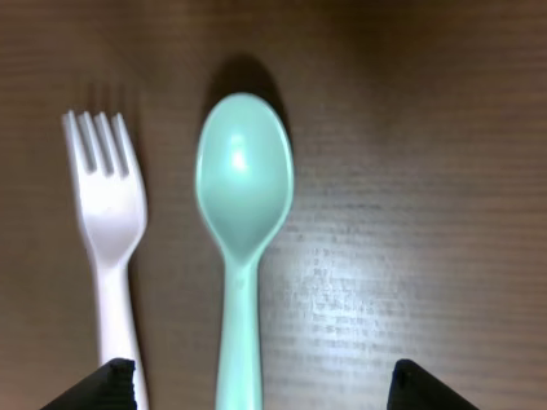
<question>Does the fork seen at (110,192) appear on the right-hand side relative to the gripper?
A. Yes B. No</question>
<answer>B.</answer>
<question>up or down in the cam view to aim at the fork
A. up B. down</question>
<answer>A.</answer>
<question>Approach-axis distance from fingertips to the fork, please.
A. 3.4 centimetres B. 6.9 centimetres C. 1.7 centimetres</question>
<answer>B.</answer>
